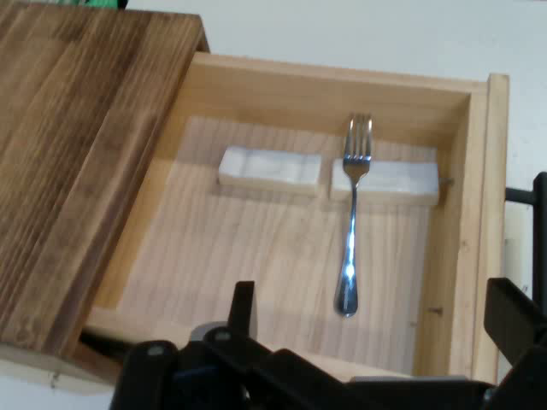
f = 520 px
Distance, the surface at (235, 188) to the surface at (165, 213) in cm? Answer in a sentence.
distance from the surface at (235, 188) to the surface at (165, 213) is roughly 7.7 cm
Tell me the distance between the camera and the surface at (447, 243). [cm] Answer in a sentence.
The camera is separated from the surface at (447, 243) by 44.3 cm.
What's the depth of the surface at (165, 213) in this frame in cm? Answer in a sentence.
Seen from the camera, the surface at (165, 213) lies at a depth of 54.0 cm.
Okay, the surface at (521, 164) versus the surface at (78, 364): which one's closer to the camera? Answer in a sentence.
From the camera's viewpoint, the closer of the surface at (521, 164) and the surface at (78, 364) is the surface at (78, 364).
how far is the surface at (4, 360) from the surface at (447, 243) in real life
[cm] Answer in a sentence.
A straight line from the surface at (447, 243) to the surface at (4, 360) would be 42.1 cm long.
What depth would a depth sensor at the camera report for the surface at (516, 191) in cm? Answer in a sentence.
The surface at (516, 191) appears at a camera distance of 49.5 cm.
